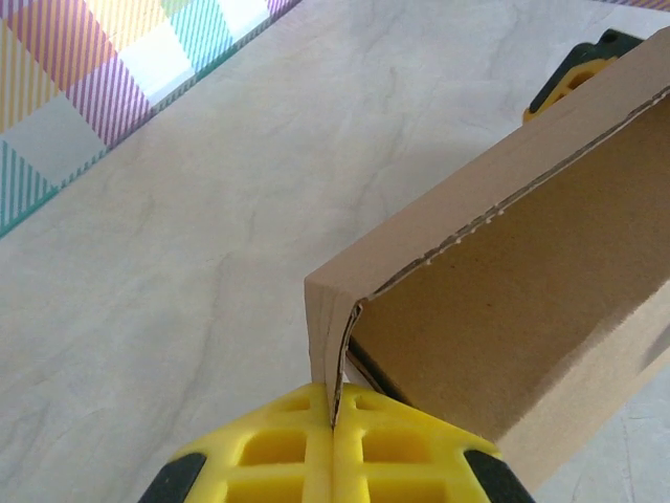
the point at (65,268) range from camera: 447 millimetres
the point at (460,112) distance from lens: 477 millimetres
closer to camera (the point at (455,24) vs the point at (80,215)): The point at (80,215)
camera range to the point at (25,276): 451 millimetres
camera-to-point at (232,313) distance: 381 millimetres
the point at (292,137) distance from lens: 502 millimetres
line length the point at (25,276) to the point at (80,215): 89 millimetres
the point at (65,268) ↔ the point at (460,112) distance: 479 millimetres
